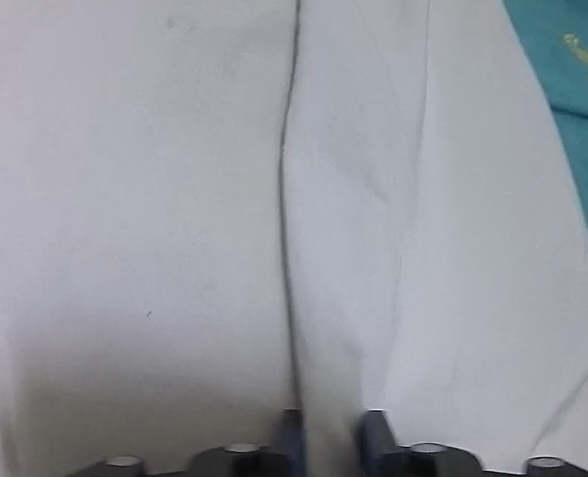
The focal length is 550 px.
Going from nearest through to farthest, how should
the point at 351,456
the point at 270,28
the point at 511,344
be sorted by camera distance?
the point at 351,456 → the point at 511,344 → the point at 270,28

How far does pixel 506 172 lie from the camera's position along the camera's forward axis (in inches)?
8.65

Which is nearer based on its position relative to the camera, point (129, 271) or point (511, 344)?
point (129, 271)

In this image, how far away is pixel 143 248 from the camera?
164mm

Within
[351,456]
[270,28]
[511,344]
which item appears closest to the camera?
[351,456]

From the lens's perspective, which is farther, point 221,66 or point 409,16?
point 409,16

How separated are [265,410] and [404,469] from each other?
63 millimetres

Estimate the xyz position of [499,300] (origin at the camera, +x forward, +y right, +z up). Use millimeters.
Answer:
(192, 76, -22)

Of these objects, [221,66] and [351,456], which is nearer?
[351,456]

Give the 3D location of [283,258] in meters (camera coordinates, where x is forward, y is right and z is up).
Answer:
(0.178, -0.003, -0.006)

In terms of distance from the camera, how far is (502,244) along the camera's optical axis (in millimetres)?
203

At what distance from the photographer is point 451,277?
191 millimetres

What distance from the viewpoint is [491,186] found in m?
0.214

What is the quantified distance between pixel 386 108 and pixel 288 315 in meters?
0.094

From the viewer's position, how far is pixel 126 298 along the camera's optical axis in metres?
0.156

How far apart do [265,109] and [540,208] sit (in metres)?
0.121

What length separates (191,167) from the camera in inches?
7.06

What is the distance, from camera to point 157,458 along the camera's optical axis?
0.141 metres

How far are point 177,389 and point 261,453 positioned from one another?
0.054 m

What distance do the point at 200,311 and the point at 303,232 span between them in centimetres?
4.2

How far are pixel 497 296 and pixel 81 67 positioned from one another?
0.573 ft

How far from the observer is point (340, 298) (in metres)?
0.169

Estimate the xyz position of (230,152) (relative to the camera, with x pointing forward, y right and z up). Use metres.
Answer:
(0.186, -0.022, 0.030)
